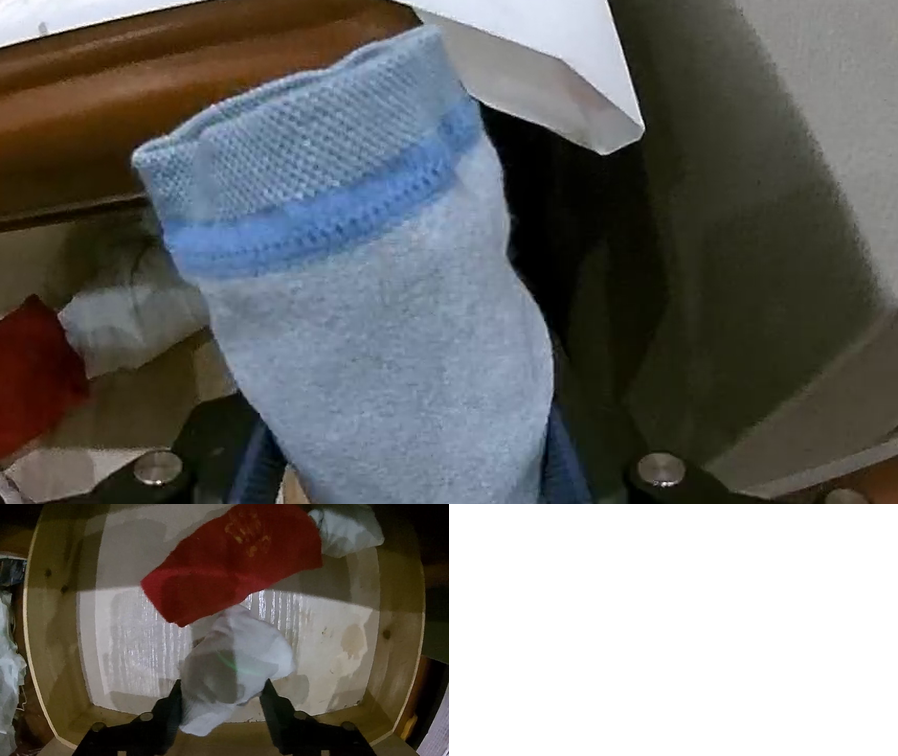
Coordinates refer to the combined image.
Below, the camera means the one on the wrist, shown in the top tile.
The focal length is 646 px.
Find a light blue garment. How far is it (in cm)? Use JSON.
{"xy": [357, 289], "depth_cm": 7.9}
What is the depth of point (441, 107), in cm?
8.1
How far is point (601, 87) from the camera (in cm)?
13.4
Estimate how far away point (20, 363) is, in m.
0.26
